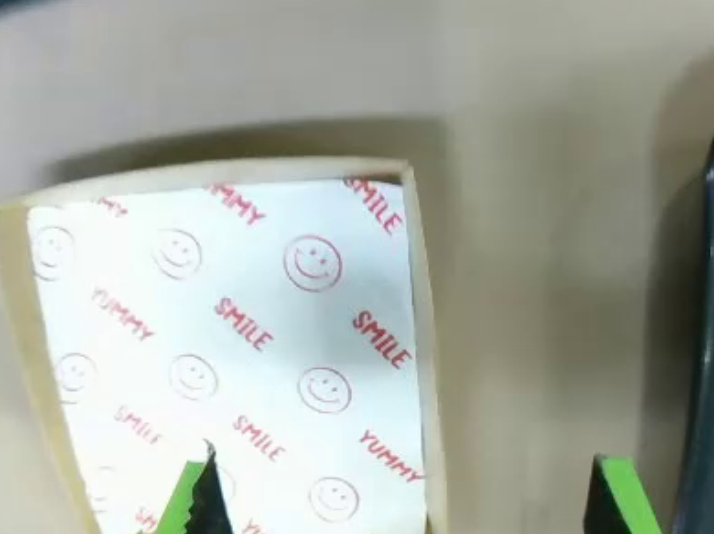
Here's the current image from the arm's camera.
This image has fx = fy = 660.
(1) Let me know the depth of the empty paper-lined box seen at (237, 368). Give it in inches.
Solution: It's 8.0 in away.
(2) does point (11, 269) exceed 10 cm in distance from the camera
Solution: Yes
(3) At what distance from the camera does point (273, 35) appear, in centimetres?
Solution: Looks like 17.1 cm.
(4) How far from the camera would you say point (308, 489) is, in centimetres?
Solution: 21.4 cm from the camera.
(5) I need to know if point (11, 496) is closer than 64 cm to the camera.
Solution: Yes
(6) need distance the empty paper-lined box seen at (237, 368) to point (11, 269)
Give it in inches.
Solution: They're about 3.1 in apart.
